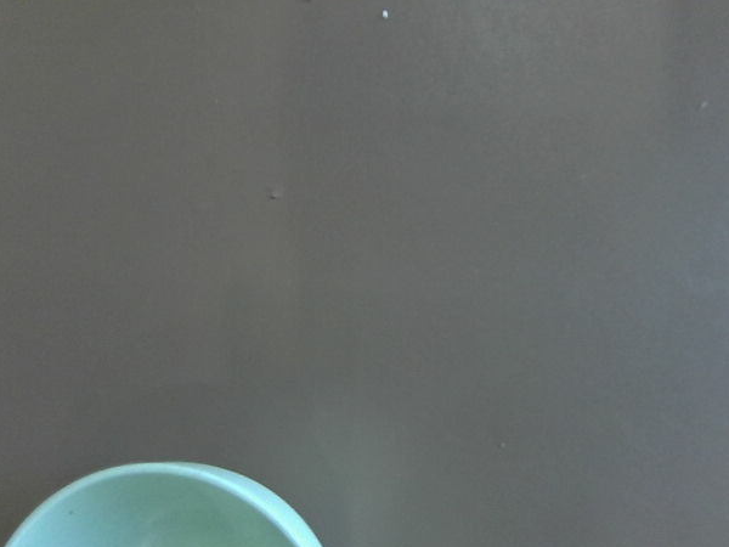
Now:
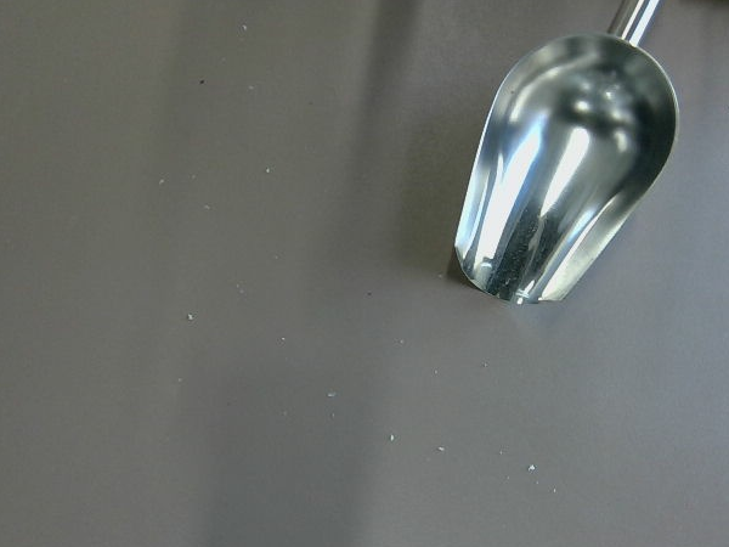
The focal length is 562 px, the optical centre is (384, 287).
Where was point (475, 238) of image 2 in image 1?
out of view
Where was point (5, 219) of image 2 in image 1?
[484, 191]
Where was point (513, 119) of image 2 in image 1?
out of view
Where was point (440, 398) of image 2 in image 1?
out of view
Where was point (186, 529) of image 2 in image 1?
out of view
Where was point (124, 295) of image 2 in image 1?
[686, 272]
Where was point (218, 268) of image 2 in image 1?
out of view
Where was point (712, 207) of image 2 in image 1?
out of view
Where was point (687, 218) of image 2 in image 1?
out of view
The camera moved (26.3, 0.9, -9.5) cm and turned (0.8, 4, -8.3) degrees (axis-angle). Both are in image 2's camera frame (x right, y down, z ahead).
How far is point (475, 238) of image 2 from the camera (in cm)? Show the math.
Match in image 1: out of view, so can't triangulate
Depth by eye ~ 31.2 cm
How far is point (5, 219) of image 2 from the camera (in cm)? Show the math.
Match in image 1: (484, 191)
Lens distortion: small
Corrected for the turn = (484, 191) rotated by (-0.8, -4, 8.3) degrees = (456, 212)
Disparity in x = 456 - 5 = 451 px
Pixels from centre = 456 - 384 = 72 px
Depth = (focal length * move right - pixels from centre * move ahead) / disparity = (562 * 26.3 - 72 * (-9.5)) / 451 = (14780.6 - (-684)) / 451 = 15464.6 / 451 = 34.3 cm
